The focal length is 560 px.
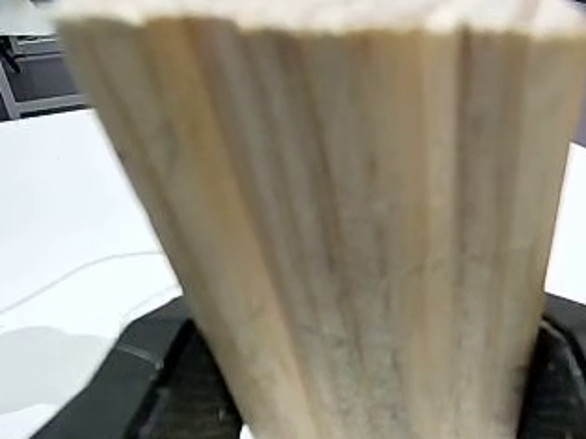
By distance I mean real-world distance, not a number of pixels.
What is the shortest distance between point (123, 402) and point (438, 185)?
0.041 meters

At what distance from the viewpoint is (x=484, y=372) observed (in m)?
0.068

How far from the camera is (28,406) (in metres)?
0.324

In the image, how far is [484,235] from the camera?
5.8 centimetres

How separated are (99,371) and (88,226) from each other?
0.442 m

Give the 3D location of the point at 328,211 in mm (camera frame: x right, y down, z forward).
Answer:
(4, -1, 59)

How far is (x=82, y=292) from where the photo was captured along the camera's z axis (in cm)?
40.9

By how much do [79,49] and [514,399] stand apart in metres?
0.066

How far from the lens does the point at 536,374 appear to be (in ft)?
0.231

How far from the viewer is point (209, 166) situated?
60 millimetres

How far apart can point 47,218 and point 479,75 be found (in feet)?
1.651

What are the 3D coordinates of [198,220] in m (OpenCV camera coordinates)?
(-0.010, 0.000, 0.063)

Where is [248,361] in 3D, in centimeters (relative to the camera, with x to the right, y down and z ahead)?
(-0.6, 1.8, 7.3)

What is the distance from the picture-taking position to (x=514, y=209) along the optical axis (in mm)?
57

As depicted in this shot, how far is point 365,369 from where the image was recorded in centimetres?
6.9

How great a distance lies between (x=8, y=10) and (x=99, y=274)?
0.238 meters

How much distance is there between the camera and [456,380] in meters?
0.068
